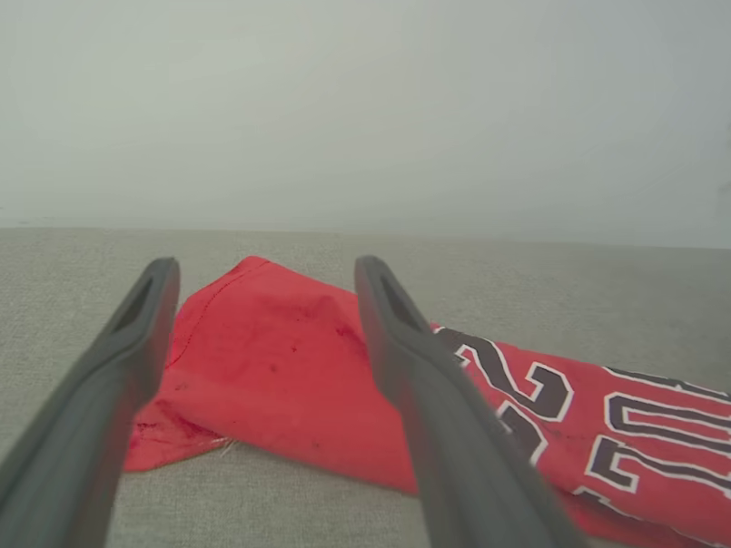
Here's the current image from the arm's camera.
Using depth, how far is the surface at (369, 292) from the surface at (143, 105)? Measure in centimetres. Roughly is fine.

55 cm

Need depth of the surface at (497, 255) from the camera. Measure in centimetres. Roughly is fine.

47 cm

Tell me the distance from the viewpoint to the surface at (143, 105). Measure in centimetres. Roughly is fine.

51 cm

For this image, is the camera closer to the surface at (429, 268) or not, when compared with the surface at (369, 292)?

No

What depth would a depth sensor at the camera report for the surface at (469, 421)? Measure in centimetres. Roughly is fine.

7 cm

